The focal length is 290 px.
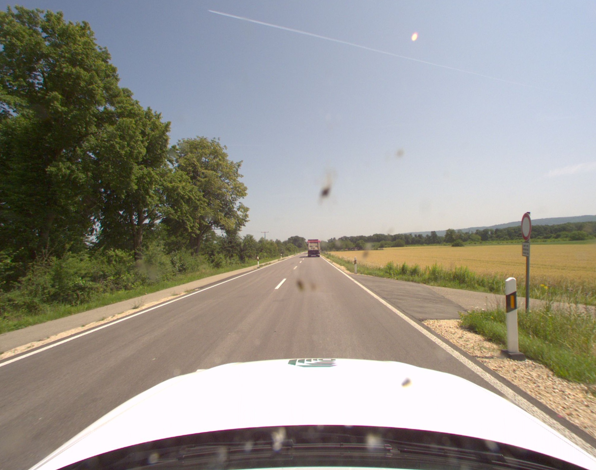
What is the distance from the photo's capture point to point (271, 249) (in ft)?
227

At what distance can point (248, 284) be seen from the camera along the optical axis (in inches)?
553

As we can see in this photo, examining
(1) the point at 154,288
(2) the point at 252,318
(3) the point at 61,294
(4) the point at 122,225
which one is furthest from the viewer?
(4) the point at 122,225

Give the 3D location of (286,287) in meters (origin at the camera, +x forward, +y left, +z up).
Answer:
(11.86, 0.45, -2.12)

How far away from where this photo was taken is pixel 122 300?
12939mm

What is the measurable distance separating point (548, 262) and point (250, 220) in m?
31.4

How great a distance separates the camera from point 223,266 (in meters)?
31.4

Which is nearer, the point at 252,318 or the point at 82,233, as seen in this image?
the point at 252,318

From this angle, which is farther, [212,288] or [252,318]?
[212,288]

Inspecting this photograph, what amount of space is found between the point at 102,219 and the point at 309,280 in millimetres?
20854

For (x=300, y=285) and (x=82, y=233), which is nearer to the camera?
(x=300, y=285)

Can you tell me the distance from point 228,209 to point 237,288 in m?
26.1

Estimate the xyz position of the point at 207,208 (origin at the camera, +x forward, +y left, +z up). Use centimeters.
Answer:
(3281, 990, 282)

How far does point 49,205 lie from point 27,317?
29.8 feet

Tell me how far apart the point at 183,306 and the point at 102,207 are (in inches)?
716

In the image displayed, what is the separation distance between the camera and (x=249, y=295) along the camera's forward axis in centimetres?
1004

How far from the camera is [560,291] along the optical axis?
11355 mm

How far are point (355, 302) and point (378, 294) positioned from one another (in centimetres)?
165

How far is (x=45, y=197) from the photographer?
1527 cm

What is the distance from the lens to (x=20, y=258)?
1582 centimetres

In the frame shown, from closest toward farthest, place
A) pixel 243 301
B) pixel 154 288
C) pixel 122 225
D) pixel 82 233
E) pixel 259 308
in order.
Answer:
pixel 259 308
pixel 243 301
pixel 154 288
pixel 82 233
pixel 122 225

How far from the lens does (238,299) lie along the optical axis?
30.6ft

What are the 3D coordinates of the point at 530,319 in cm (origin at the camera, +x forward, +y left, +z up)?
(575, -478, -172)
